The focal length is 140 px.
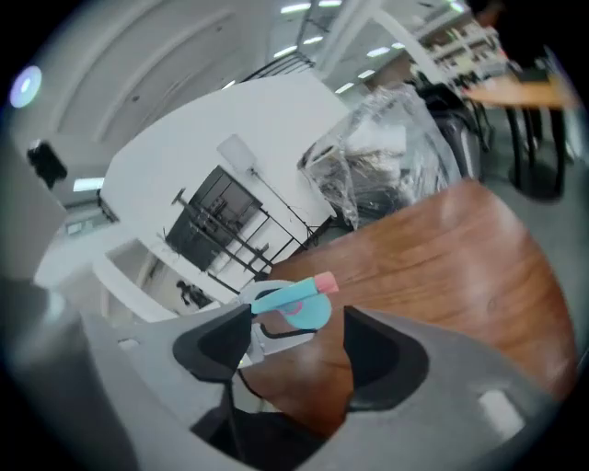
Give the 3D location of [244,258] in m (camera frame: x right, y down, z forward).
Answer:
(-0.653, 0.286, 1.672)

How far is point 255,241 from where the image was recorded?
1.681 metres

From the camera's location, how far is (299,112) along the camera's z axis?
149.0cm

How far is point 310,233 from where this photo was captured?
1.837 metres

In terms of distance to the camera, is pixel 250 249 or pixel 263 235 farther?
pixel 263 235

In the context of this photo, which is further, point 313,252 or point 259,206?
point 259,206

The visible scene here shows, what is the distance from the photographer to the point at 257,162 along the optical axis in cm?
147.1

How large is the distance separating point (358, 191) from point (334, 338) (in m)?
0.582

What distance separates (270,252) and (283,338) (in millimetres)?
1624

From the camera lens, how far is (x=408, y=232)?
13.27 inches

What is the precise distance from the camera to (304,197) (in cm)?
172.1

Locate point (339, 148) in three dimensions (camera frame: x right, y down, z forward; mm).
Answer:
(148, -302, 429)

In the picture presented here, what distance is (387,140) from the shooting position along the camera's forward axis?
0.383 metres

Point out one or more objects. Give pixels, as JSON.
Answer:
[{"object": "bottle", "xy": [296, 308]}]

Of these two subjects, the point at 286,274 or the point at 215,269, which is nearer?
the point at 286,274

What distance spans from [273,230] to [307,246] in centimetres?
52.3

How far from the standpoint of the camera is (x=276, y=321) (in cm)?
46.5

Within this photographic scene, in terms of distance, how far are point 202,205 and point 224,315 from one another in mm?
1630
